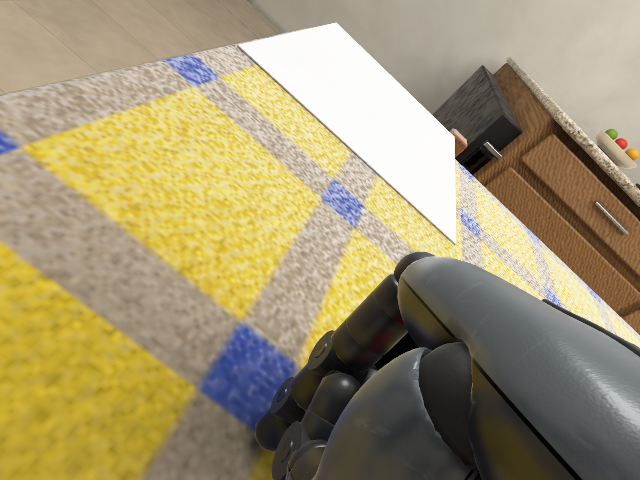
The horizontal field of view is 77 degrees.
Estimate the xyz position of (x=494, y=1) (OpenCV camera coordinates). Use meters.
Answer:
(1.099, -1.503, 2.545)

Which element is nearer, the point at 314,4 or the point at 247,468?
the point at 247,468

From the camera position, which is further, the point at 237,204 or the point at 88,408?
the point at 237,204

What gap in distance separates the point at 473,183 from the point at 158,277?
0.57 metres

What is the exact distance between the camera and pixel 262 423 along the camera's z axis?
159 mm

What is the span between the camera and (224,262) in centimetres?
21.3

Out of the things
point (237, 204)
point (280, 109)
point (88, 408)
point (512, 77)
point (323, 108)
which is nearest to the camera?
point (88, 408)

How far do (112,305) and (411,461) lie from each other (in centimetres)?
13.2

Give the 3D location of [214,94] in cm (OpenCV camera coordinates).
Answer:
(-8.1, -11.2, 31.1)

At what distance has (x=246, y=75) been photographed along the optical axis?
36.6cm

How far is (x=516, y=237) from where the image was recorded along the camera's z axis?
2.012ft

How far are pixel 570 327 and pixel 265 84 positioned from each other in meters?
0.36

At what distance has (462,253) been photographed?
0.43m

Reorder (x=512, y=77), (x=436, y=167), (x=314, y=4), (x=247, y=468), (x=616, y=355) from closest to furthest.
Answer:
(x=616, y=355) < (x=247, y=468) < (x=436, y=167) < (x=512, y=77) < (x=314, y=4)

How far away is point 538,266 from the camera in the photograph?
0.59 meters

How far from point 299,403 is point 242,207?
0.441 ft

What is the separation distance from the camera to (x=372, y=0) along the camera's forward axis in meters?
2.72

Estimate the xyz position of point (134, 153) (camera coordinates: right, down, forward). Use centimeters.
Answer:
(-10.1, -4.7, 22.0)

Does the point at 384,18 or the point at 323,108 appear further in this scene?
the point at 384,18

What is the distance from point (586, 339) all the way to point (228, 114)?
0.28 m

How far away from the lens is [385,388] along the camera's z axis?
8.6 cm

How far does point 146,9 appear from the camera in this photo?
192.7cm

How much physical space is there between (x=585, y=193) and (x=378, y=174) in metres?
1.37
